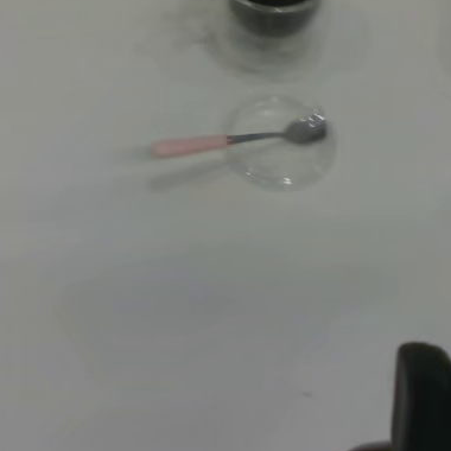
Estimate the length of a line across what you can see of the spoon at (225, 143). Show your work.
Physical size ≈ 13.6 cm
Edges: (154, 156), (327, 126)
Size in pixels = √((327 - 154)² + (156 - 126)²) = 176 px
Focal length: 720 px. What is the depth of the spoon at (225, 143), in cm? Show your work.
Distance from the camera = focal length × physical size / size in pixels = 720 × 13.6 / 176 = 55.6 cm
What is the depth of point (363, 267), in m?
0.52
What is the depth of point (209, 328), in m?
0.49
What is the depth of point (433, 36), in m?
0.62
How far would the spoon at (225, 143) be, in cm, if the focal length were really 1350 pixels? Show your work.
Distance from the camera = focal length × physical size / size in pixels = 1350 × 13.6 / 176 = 104.3 cm
